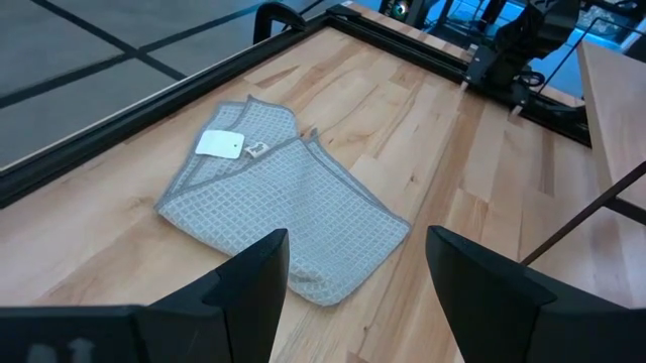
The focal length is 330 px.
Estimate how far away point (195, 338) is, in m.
0.05
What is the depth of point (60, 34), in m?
1.96
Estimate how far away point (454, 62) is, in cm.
67.3
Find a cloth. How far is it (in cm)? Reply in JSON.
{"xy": [232, 200], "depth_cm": 31.3}
